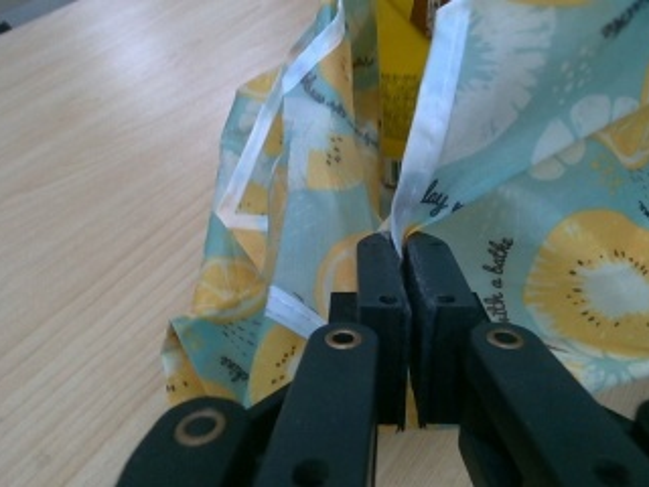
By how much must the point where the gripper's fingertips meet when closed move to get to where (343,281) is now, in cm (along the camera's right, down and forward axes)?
(-1.1, 0.4, 1.8)

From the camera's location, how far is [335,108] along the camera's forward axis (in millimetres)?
153

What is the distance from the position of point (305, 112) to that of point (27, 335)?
175mm

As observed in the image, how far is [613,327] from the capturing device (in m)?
0.16

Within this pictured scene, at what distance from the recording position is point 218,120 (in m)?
0.31

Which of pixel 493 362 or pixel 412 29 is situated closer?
pixel 493 362

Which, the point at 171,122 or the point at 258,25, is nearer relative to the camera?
the point at 171,122

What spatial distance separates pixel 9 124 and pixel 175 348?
0.26 metres

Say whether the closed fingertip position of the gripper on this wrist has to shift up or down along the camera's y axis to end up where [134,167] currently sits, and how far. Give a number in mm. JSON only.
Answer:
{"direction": "up", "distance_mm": 56}

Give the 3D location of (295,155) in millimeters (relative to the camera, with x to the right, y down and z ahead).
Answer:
(-10, -30, 150)

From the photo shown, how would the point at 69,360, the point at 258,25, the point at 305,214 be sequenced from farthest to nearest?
the point at 258,25
the point at 69,360
the point at 305,214

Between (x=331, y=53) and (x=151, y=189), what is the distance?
164 millimetres

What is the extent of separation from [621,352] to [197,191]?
0.743 feet

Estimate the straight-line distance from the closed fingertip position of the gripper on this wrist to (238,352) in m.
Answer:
0.09

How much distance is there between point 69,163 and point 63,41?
0.617 feet

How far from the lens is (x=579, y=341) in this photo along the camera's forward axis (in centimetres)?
15.8

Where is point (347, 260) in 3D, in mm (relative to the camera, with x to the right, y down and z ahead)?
(7, 5, 132)

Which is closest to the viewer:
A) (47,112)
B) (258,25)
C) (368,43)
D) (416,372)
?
(416,372)

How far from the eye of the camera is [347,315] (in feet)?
0.29

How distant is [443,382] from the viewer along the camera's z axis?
79mm

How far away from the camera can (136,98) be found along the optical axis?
0.34m

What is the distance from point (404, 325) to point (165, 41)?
0.40 m

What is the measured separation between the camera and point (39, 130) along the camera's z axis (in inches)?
12.90

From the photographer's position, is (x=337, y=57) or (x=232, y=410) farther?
(x=337, y=57)

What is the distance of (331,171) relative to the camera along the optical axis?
147 mm

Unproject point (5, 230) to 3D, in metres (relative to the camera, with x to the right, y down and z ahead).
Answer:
(-0.186, -0.008, 0.267)

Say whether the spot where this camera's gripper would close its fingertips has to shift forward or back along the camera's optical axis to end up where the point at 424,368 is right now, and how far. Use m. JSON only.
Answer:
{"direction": "back", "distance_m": 0.033}
